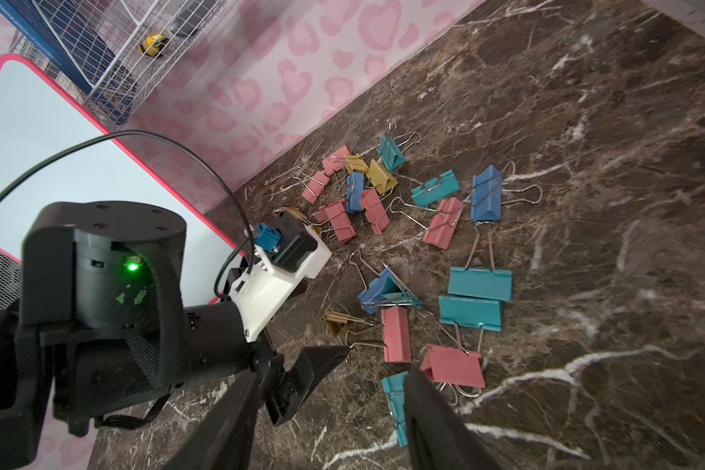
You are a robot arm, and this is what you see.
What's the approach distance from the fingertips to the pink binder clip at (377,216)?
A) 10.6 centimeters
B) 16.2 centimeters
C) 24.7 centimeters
C) 24.7 centimeters
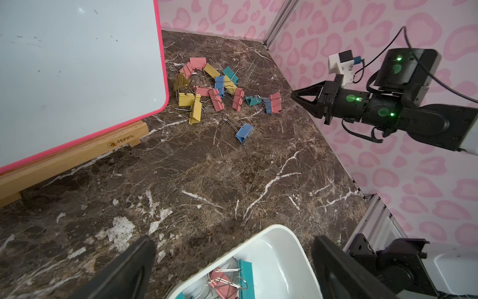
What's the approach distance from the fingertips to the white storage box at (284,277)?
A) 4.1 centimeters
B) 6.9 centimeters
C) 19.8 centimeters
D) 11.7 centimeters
D) 11.7 centimeters
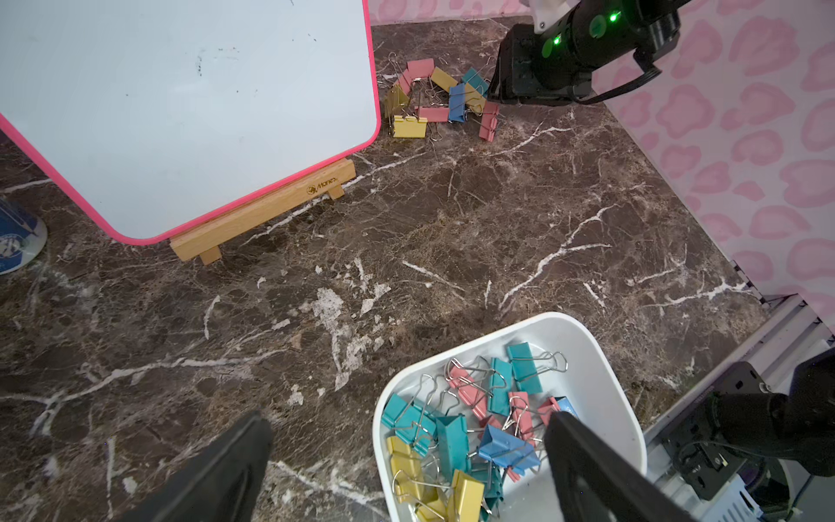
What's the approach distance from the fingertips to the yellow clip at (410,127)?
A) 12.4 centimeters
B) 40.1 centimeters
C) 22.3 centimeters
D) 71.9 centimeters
B) 40.1 centimeters
